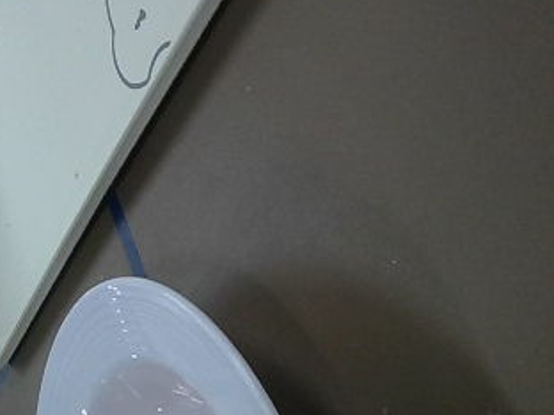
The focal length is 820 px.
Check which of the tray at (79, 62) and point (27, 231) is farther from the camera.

Point (27, 231) lies farther out.

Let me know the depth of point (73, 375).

Approximately 34.0 cm.

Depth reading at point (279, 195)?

Close to 27.1 cm.

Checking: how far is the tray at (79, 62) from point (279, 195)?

roughly 16.5 cm

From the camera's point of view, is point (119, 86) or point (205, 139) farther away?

Point (119, 86) is further away.

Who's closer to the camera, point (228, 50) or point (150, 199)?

Looks like point (228, 50).

